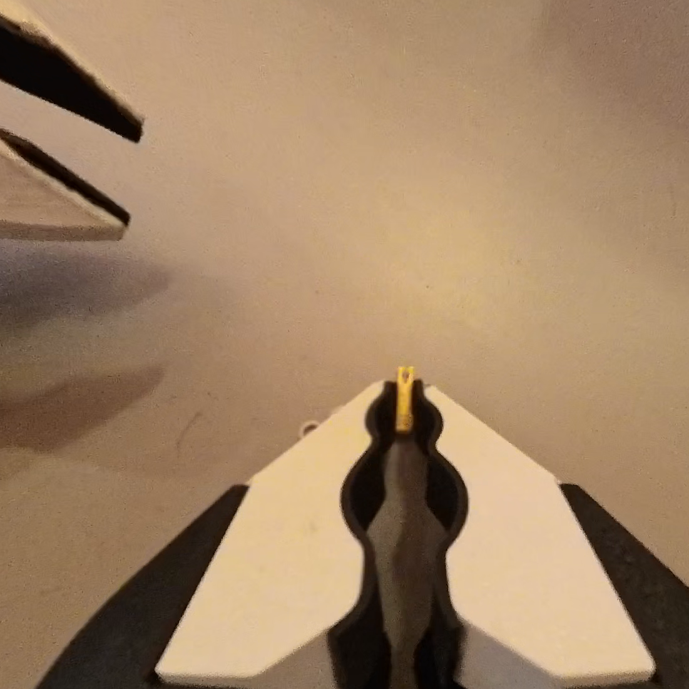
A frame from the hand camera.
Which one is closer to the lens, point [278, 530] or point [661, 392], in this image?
point [278, 530]
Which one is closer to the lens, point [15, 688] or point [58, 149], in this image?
point [15, 688]
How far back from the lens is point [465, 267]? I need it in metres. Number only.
0.167
